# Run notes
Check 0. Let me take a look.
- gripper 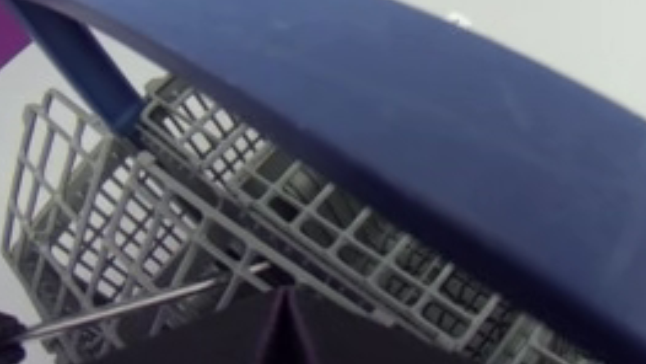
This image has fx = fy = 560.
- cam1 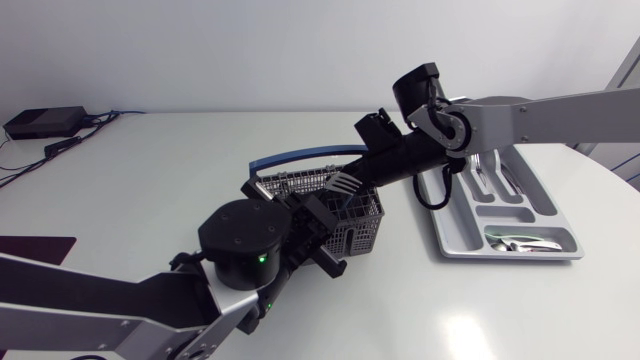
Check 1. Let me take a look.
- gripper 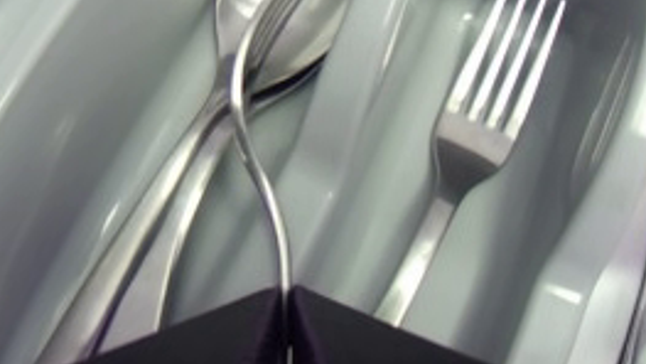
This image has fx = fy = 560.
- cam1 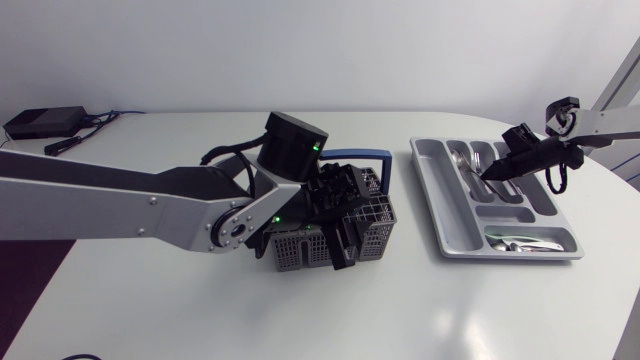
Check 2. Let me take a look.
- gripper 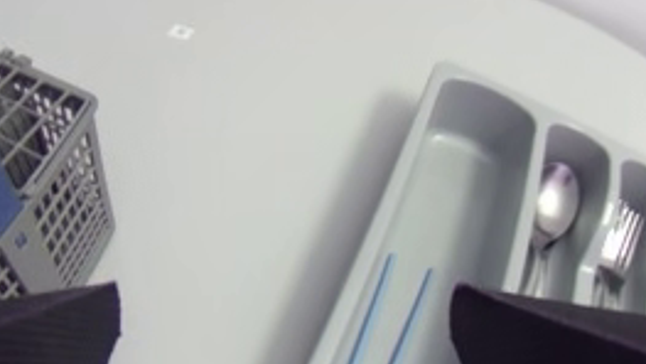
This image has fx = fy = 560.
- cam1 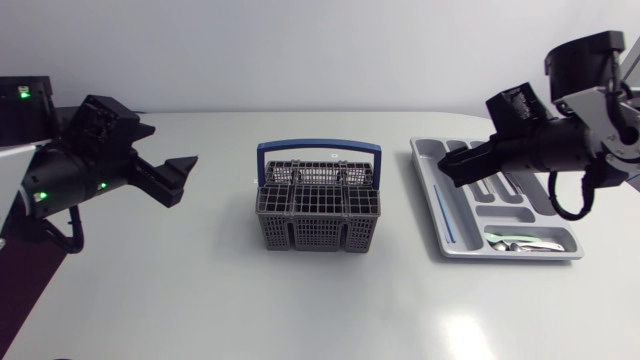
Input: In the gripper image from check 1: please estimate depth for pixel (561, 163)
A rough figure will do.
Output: Estimated at 5 in.
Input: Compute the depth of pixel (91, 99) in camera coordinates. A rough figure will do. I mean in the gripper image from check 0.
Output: Close to 6 in.
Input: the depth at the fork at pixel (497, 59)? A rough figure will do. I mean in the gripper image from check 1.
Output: 6 in or so.
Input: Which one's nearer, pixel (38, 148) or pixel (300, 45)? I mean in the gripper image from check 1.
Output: That would be pixel (38, 148).
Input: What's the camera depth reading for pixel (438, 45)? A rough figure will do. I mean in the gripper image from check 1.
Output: It's roughly 6 in from the lens.
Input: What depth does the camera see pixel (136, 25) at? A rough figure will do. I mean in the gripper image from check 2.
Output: I'd estimate 18 in.
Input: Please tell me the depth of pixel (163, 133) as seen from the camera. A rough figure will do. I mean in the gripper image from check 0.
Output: Roughly 7 in.
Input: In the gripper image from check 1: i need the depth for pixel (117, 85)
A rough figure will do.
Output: 5 in or so.
